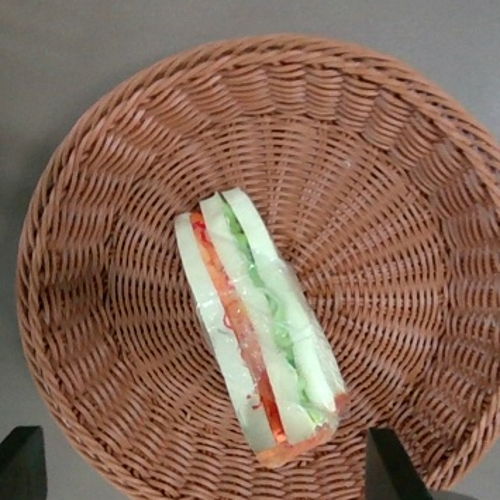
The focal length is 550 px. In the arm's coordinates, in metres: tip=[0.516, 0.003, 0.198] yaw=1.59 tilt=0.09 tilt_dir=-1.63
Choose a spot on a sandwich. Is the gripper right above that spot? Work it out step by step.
Sandwich: pixel (255, 334)
Spot straight below the gripper: (242, 336)
Error right in the picture ≈ 0.006 m
Error up in the picture ≈ 0.001 m
Picture right, in the arm's axes = (cos(yaw), sin(yaw)) = (cos(1.59), sin(1.59)) = (-0.019, 1.000)
Picture up, in the arm's axes = (-sin(yaw), cos(yaw)) = (-1.000, -0.019)
Move = error right × picture right + error up × picture up = 0.006 × (-0.019, 1.000) + 0.001 × (-1.000, -0.019) = (-0.001, 0.006) m
Target = tip + move = (0.516, 0.003) + (-0.001, 0.006) = (0.515, 0.009) m
Length of the move = √((-0.001)² + 0.006²) = 0.006 m
Lined up (within 0.02 m)? 0.006 < 0.02, so yes
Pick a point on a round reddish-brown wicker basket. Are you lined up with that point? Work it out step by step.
Round reddish-brown wicker basket: pixel (417, 254)
Spot straight below the gripper: (242, 336)
Error right in the picture ≈ 0.099 m
Error up in the picture ≈ 0.028 m
Picture right, in the arm's axes = (cos(yaw), sin(yaw)) = (cos(1.59), sin(1.59)) = (-0.019, 1.000)
Picture up, in the arm's axes = (-sin(yaw), cos(yaw)) = (-1.000, -0.019)
Move = error right × picture right + error up × picture up = 0.099 × (-0.019, 1.000) + 0.028 × (-1.000, -0.019) = (-0.030, 0.098) m
Target = tip + move = (0.516, 0.003) + (-0.030, 0.098) = (0.486, 0.101) m
Length of the move = √((-0.030)² + 0.098²) = 0.102 m
Lined up (within 0.02 m)? 0.102 ≥ 0.02, so no
